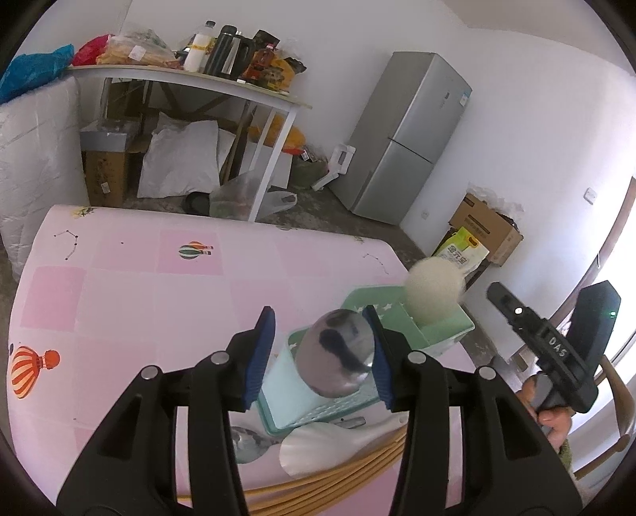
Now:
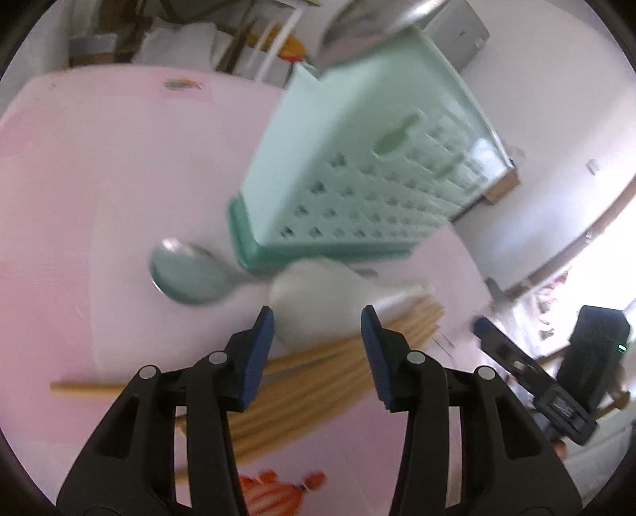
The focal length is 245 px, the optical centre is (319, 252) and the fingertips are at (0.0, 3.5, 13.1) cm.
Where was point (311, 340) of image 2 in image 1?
[310, 472]
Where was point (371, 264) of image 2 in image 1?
[362, 411]
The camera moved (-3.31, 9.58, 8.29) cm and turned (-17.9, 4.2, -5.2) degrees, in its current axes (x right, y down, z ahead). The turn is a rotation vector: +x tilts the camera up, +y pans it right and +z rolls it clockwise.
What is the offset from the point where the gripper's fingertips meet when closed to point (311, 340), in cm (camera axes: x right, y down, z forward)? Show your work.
In image 1: (310, 472)
Lens distortion: too large to triangulate
Estimated depth: about 13.5 cm
Right of the camera: about -0.5 cm
Down from the camera: about 5.1 cm
Offset = (right, down, depth) - fingertips = (-0.5, 5.1, 13.5) - (0.0, 3.5, 13.1) = (-0.5, 1.6, 0.4) cm
If I closed now, would that point be between the fingertips? maybe
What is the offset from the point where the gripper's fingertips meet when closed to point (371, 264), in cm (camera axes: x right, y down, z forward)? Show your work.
In image 1: (362, 411)
Lens distortion: too large to triangulate
Estimated depth: about 21.3 cm
Right of the camera = (x - centre x) * depth / focal length = (371 - 319) * 21.3 / 245 = 4.5 cm
Down from the camera = (y - centre y) * depth / focal length = (264 - 252) * 21.3 / 245 = 1.0 cm
Offset = (right, down, depth) - fingertips = (4.5, 1.0, 21.3) - (0.0, 3.5, 13.1) = (4.5, -2.5, 8.2) cm
If I closed now, would that point be between the fingertips? no
